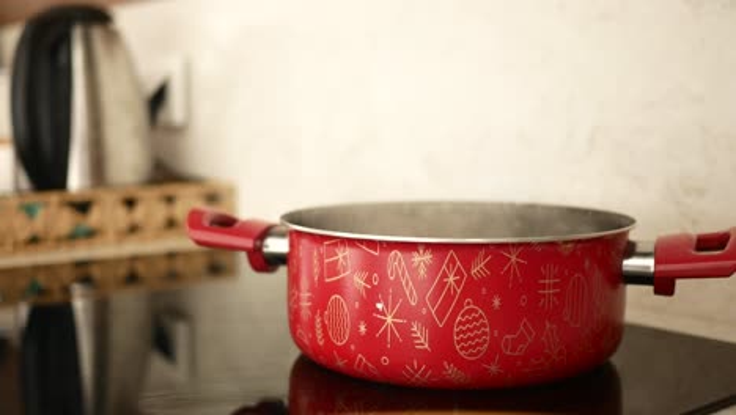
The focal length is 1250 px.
1. How far does the stainless steel pot rim at (458, 220) extend at its longest?
27 centimetres
2. Figure out whether the stainless steel kettle at (77, 102) or the pot handle at (233, 235) is nearer the camera.
The pot handle
3. Quick one: is the stainless steel kettle at (77, 102) under 40 centimetres wide?
Yep
4. What is the depth value of the stainless steel pot rim at (458, 220)?
99 centimetres
